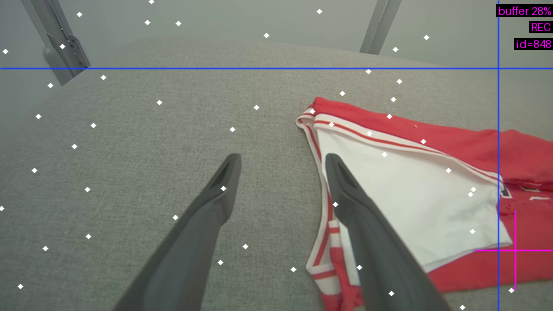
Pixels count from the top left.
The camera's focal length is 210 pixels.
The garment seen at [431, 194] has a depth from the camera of 16.2 centimetres.
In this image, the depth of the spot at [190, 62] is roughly 30.7 centimetres.
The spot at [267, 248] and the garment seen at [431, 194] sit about 13.4 centimetres from each other.
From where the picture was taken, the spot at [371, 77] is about 32.2 centimetres away.
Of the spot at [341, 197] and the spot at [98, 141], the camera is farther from the spot at [98, 141].
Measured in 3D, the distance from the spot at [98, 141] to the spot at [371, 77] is 35.4 centimetres.
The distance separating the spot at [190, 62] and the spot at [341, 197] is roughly 30.8 centimetres.
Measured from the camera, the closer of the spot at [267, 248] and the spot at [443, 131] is the spot at [267, 248].
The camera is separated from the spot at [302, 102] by 25.5 centimetres.
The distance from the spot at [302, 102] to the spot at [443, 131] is 15.5 centimetres.
